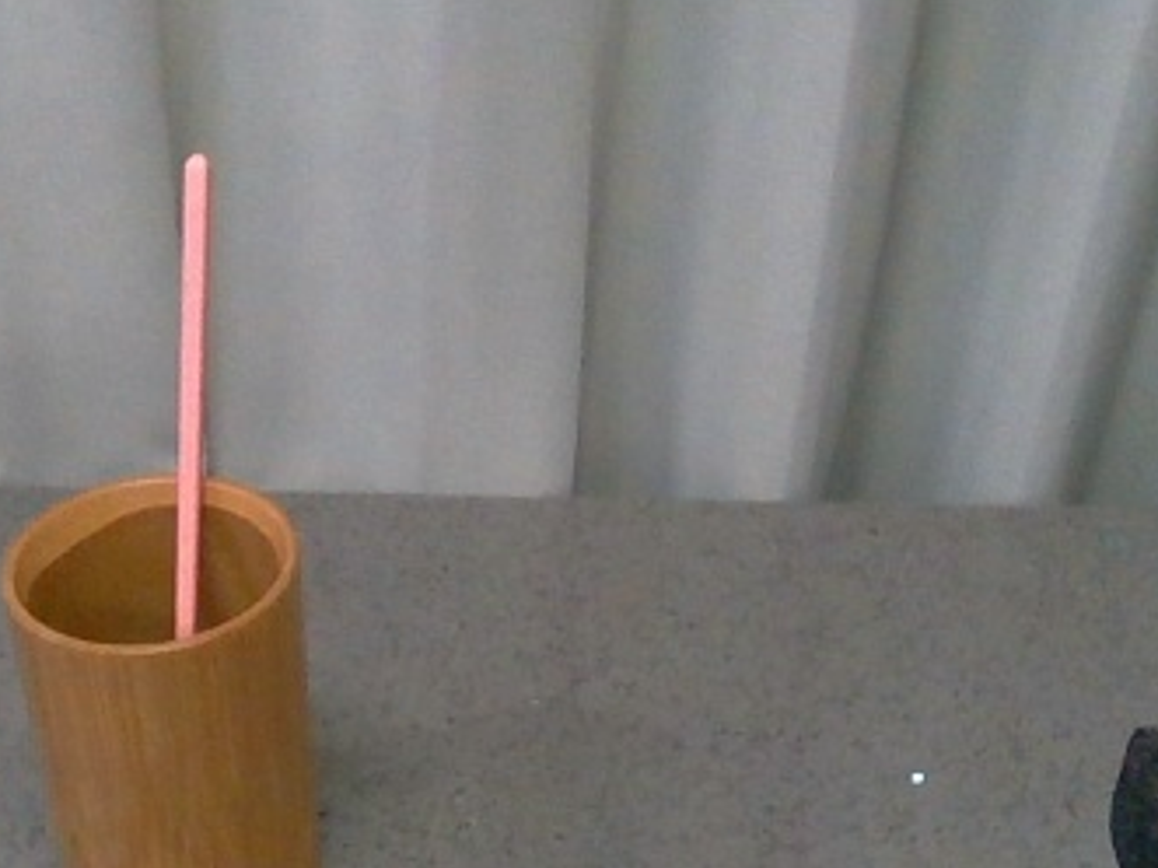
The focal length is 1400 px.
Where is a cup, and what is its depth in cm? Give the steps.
Pixel: (176, 740)
Endpoints: (39, 737), (307, 719)
Apparent span = sqrt((307 - 39)^2 + (737 - 719)^2) = 269 px
Actual span: about 7.4 cm
Depth = focal length * actual span / apparent span = 1400 * 7.4 / 269 = 38.5 cm
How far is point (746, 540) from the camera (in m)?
0.622
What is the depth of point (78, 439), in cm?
64.4
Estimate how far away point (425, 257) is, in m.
0.592
